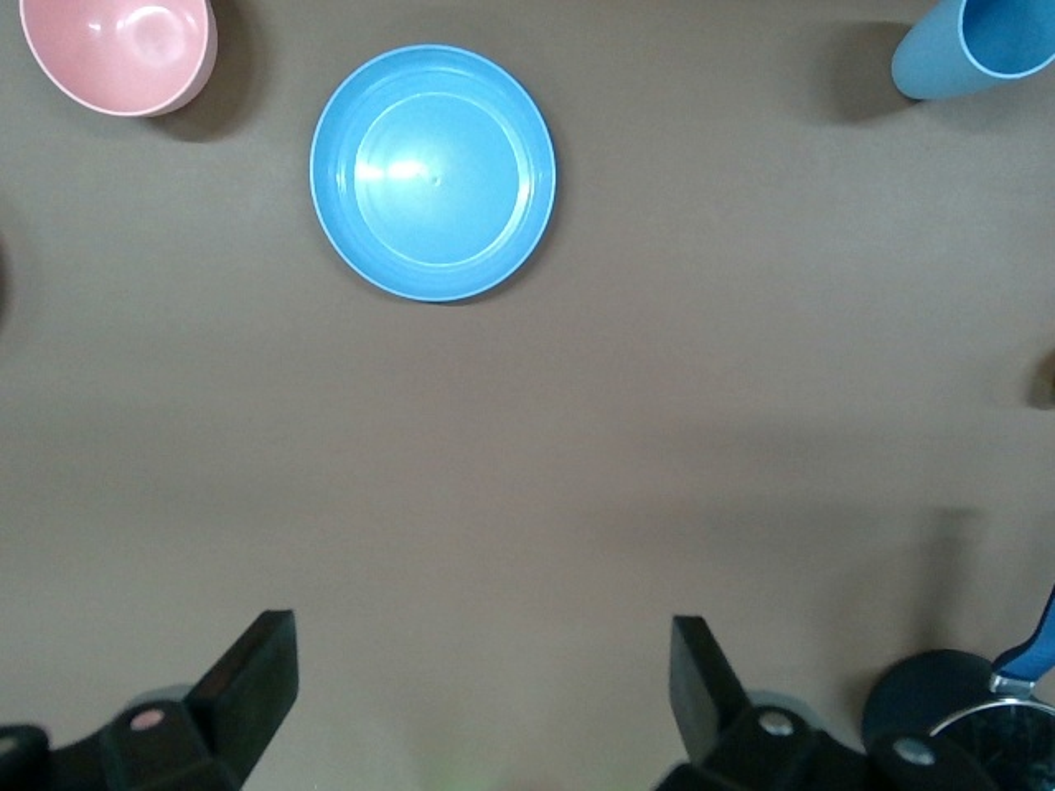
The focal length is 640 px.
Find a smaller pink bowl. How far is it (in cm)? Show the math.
Pixel: (116, 53)
Edge pixels: (35, 58), (215, 58)
Span in pixels = 215 − 35 = 180 px
Actual span ≈ 13.1 cm
Depth = focal length × actual span / span in pixels = 640 × 13.1 / 180 = 46.6 cm
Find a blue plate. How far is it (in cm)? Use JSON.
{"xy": [434, 170], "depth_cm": 53.0}
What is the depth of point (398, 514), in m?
0.60
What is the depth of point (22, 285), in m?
0.56
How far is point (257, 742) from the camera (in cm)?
12.8
